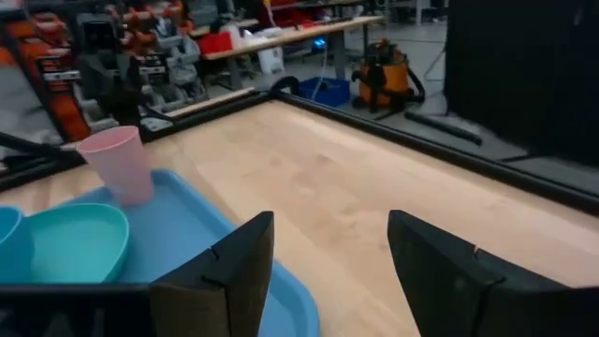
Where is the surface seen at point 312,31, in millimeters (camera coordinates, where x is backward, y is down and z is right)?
(-2739, -1271, 102)

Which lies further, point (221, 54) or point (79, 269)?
point (221, 54)

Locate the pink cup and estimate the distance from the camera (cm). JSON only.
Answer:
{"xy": [120, 163], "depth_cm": 42.8}

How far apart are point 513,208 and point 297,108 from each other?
0.521m

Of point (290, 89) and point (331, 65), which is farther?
point (331, 65)

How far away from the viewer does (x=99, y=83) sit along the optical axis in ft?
1.518

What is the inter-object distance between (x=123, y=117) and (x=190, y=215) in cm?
35.0

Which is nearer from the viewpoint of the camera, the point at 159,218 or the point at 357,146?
the point at 159,218

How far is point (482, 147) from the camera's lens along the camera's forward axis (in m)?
2.068

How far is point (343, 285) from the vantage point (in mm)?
307

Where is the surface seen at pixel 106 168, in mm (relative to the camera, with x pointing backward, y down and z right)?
(-426, -4, -275)

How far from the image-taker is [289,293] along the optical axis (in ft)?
0.907

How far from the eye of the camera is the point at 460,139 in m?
2.234

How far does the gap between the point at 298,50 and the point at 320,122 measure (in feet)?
15.652

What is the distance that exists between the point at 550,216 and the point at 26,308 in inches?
17.82

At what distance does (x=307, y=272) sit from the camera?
0.326 metres

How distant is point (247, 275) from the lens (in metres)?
0.072

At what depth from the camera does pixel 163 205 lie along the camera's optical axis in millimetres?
467
